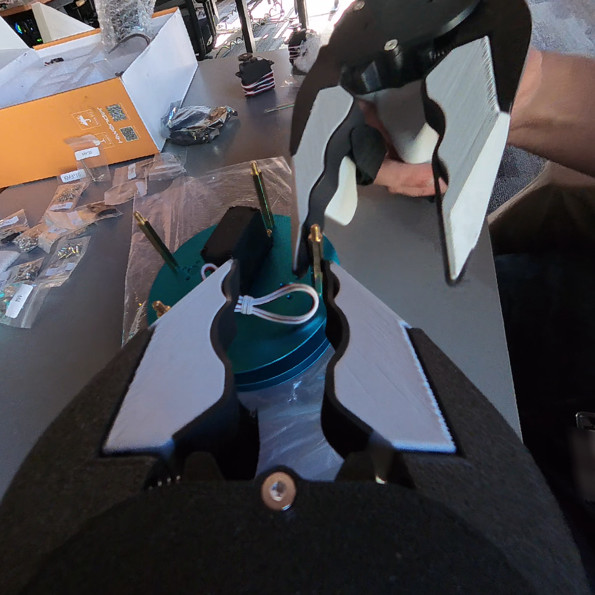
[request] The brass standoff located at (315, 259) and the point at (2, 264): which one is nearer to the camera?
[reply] The brass standoff located at (315, 259) is closer.
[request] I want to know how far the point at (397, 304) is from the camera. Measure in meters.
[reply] It's roughly 0.210m from the lens.
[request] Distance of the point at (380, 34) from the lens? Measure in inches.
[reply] 5.9in, roughly.
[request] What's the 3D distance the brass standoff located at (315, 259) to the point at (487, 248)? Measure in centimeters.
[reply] Somewhere around 15.1cm.
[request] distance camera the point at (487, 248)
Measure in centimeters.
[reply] The camera is 22.5cm from the point at (487, 248).
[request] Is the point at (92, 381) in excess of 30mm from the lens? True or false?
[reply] true
